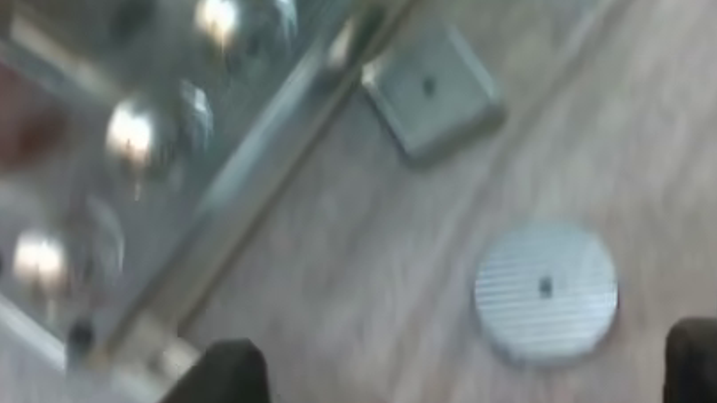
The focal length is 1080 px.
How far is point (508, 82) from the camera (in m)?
0.429
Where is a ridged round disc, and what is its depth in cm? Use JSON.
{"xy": [549, 276], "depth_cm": 37.3}
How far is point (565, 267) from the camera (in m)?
0.372
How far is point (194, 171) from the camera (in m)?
0.382
